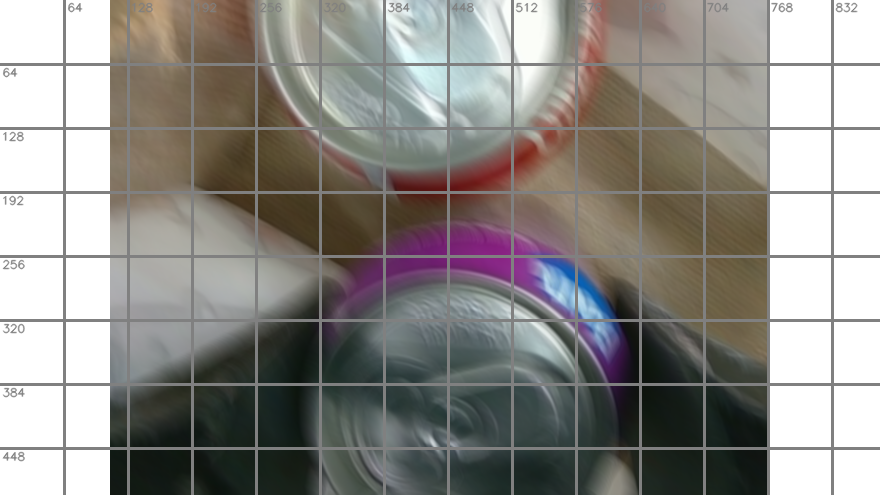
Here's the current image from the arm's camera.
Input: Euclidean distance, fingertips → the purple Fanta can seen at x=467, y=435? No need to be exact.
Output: 56 mm
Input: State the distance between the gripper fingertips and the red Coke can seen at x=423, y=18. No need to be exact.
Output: 77 mm
